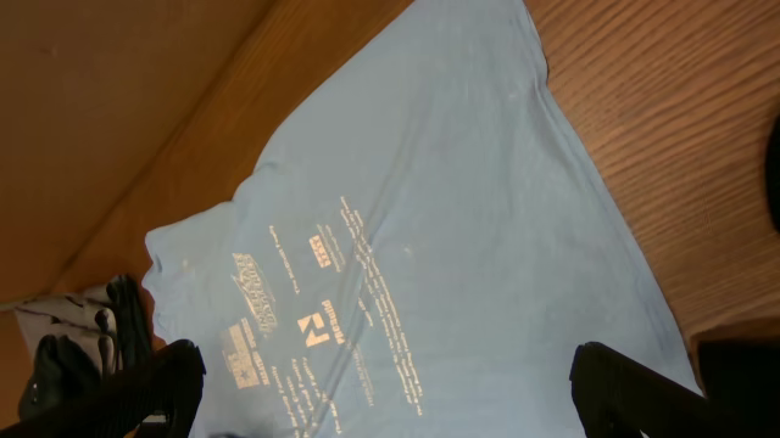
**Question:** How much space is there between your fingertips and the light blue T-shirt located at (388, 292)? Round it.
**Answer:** Roughly 0.36 meters.

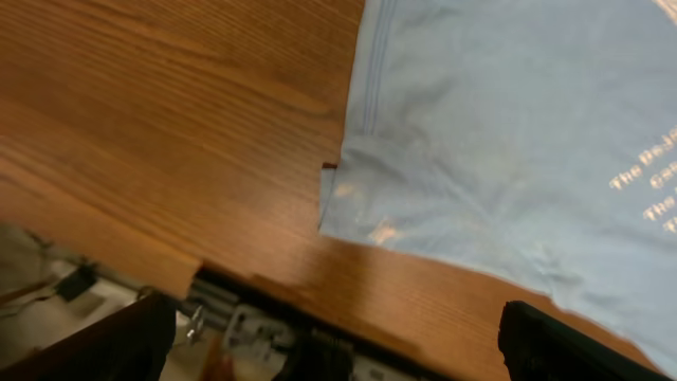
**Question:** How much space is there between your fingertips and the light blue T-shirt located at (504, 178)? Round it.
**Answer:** Roughly 0.23 meters.

